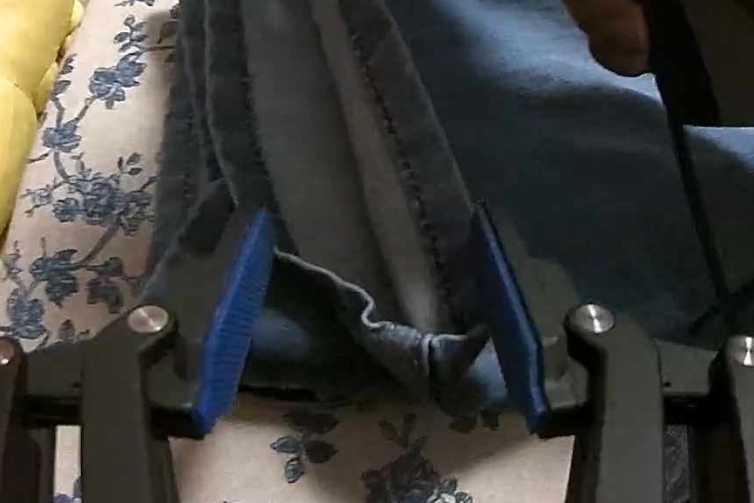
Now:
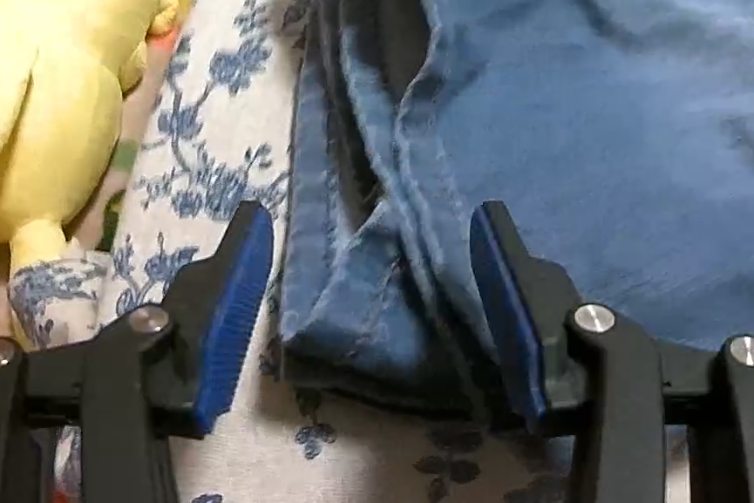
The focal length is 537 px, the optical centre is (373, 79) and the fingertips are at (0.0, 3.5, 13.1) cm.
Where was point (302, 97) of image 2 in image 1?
[169, 107]
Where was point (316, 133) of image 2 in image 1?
[179, 140]
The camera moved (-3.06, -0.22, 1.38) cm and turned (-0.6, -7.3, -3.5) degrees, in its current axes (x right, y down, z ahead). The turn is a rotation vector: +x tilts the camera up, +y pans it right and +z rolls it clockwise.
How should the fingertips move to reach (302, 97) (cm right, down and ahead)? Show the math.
Match in image 1: (169, 107)
Lens distortion: too large to triangulate
Estimated depth ~ 21.0 cm
Right of the camera = (x - centre x) * depth / focal length = (302 - 373) * 21.0 / 537 = -2.8 cm
Down from the camera = (y - centre y) * depth / focal length = (97 - 79) * 21.0 / 537 = 0.7 cm
From the fingertips = (right, down, depth) - fingertips = (-2.8, 0.7, 21.0) - (0.0, 3.5, 13.1) = (-2.8, -2.8, 7.9) cm
Between the fingers? no
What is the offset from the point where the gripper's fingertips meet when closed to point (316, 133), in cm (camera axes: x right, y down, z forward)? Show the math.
Match in image 1: (179, 140)
Lens distortion: too large to triangulate
Estimated depth ~ 19.5 cm
Right of the camera = (x - centre x) * depth / focal length = (316 - 373) * 19.5 / 537 = -2.1 cm
Down from the camera = (y - centre y) * depth / focal length = (133 - 79) * 19.5 / 537 = 2.0 cm
From the fingertips = (right, down, depth) - fingertips = (-2.1, 2.0, 19.5) - (0.0, 3.5, 13.1) = (-2.1, -1.5, 6.4) cm
Between the fingers? no
